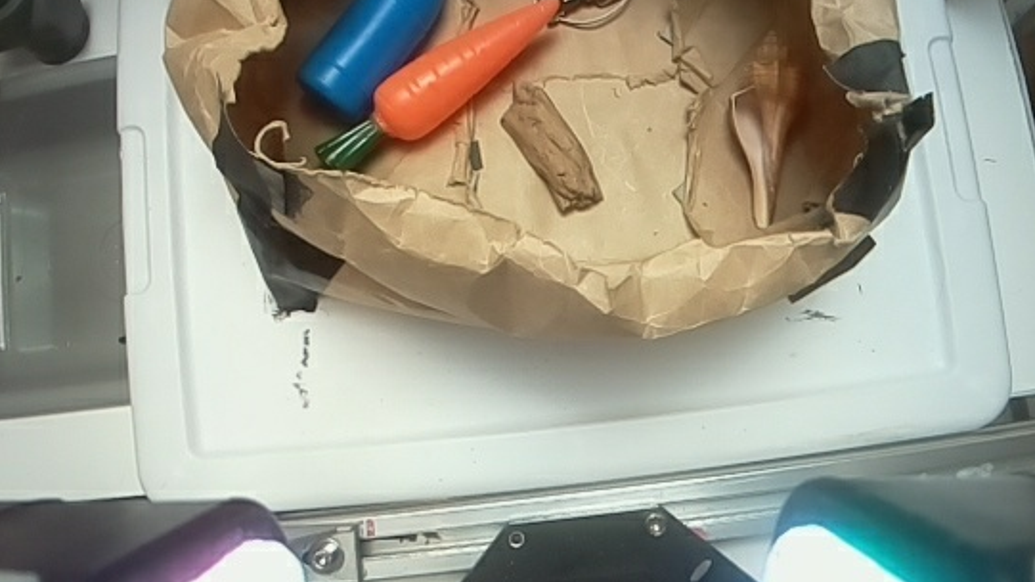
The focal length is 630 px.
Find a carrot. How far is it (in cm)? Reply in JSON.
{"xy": [465, 66], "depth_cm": 28.1}
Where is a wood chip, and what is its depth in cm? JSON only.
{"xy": [551, 146], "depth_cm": 29.3}
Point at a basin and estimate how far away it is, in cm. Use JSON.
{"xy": [31, 268], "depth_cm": 30.2}
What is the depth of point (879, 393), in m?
0.29
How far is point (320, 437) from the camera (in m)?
0.29
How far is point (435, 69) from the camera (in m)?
0.28
